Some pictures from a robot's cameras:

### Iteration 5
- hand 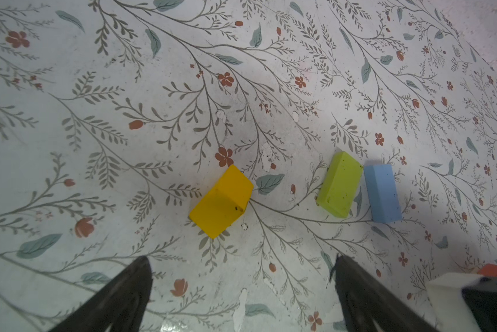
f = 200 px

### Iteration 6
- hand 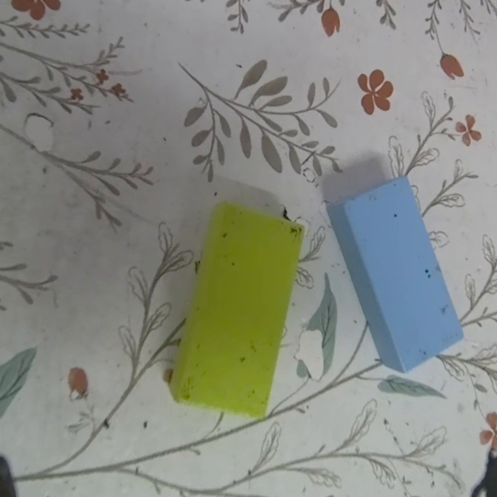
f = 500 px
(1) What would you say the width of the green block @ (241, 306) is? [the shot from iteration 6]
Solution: 3.2 cm
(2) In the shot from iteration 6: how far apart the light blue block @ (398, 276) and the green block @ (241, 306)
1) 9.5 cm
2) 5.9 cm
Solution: 2)
